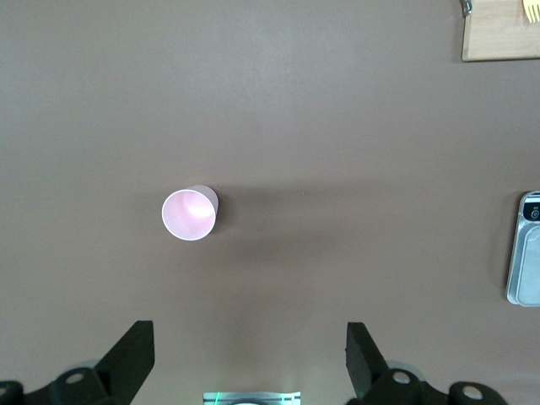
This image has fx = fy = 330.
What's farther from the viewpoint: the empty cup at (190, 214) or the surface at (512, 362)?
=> My answer is the surface at (512, 362).
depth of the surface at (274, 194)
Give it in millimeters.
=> Roughly 542 mm.
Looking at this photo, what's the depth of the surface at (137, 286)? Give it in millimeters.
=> It's 588 mm away.
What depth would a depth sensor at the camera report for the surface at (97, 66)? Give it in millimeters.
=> Approximately 489 mm.
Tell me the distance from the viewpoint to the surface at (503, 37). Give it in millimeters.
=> The surface at (503, 37) sits about 466 mm away.
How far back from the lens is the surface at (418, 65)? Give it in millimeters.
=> It's about 487 mm away.
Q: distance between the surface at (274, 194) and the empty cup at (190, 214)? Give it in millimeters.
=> Approximately 143 mm.
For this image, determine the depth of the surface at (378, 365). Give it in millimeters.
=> Estimated at 114 mm.
